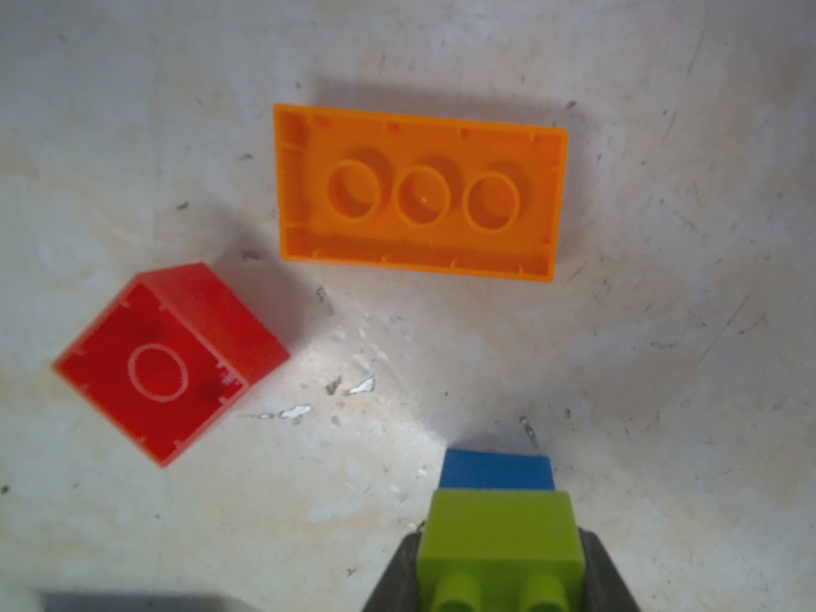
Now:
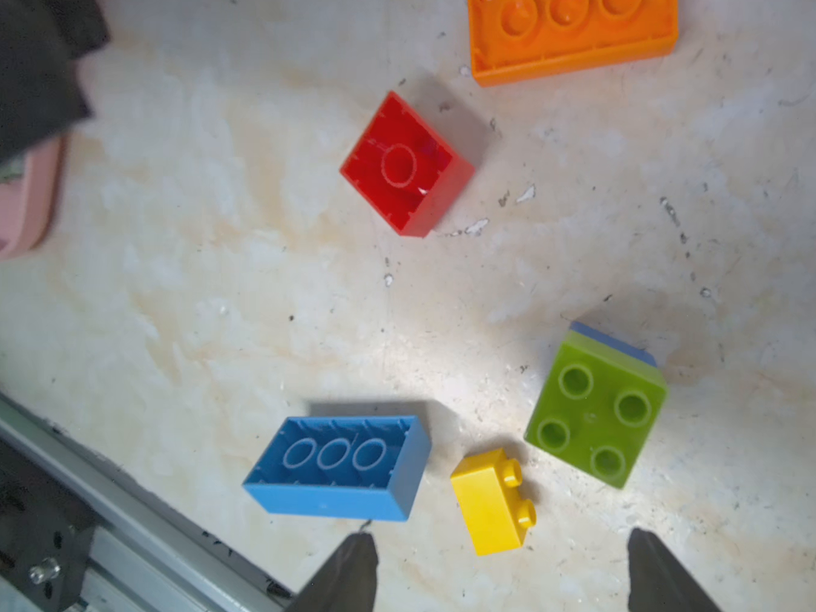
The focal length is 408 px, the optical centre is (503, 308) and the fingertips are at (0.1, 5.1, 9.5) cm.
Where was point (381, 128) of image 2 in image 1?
[125, 321]
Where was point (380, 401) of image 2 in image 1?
[156, 595]
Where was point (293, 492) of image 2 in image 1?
out of view
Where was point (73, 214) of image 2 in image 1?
out of view
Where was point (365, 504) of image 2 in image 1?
out of view
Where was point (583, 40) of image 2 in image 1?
[441, 240]
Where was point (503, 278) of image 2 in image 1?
[329, 474]
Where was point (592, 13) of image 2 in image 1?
[455, 211]
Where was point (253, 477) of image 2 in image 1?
out of view
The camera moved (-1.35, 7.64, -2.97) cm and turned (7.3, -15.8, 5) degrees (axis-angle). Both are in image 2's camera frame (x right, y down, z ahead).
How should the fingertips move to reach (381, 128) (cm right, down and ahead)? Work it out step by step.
Match in image 1: (125, 321)
Lens distortion: small
Without the rotation = (125, 321) rotated by (-7.3, 15.8, -5) degrees = (295, 390)
Shift in y = 390 - 128 = 262 px
Pixels from centre = 390 - 308 = 82 px
Depth = (focal length * move down - pixels from centre * move ahead) / shift = (408 * 7.64 - 82 * (-2.97)) / 262 = (3117.12 - (-243.54)) / 262 = 3360.66 / 262 = 12.8 cm
Right of the camera: about -3.8 cm
Down from the camera: about -5.3 cm
Offset = (right, down, depth) - fingertips = (-3.8, -5.3, 12.8) - (0.1, 5.1, 9.5) = (-3.9, -10.4, 3.3) cm
Between the fingers? no
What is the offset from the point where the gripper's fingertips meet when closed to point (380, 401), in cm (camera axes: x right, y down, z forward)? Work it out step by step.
Match in image 1: (156, 595)
Lens distortion: small
Without the rotation = (156, 595) rotated by (-7.3, 15.8, -5) degrees = (318, 645)
Shift in y = 645 - 401 = 244 px
Pixels from centre = 645 - 308 = 337 px
Depth = (focal length * move down - pixels from centre * move ahead) / shift = (408 * 7.64 - 337 * (-2.97)) / 244 = (3117.12 - (-1000.89)) / 244 = 4118.01 / 244 = 16.9 cm
Right of the camera: about -5.1 cm
Down from the camera: about 3.6 cm
Offset = (right, down, depth) - fingertips = (-5.1, 3.6, 16.9) - (0.1, 5.1, 9.5) = (-5.2, -1.5, 7.4) cm
Between the fingers? no
